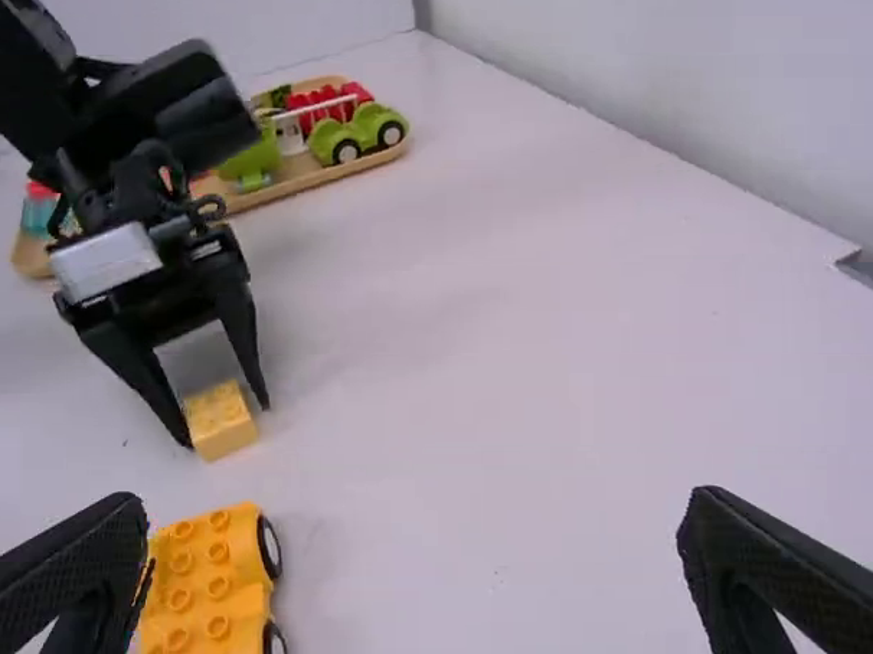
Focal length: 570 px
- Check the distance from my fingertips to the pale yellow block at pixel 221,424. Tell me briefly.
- About 238 mm straight-line.
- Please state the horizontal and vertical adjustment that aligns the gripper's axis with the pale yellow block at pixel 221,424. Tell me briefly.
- It's 106 mm to the left and 114 mm down.
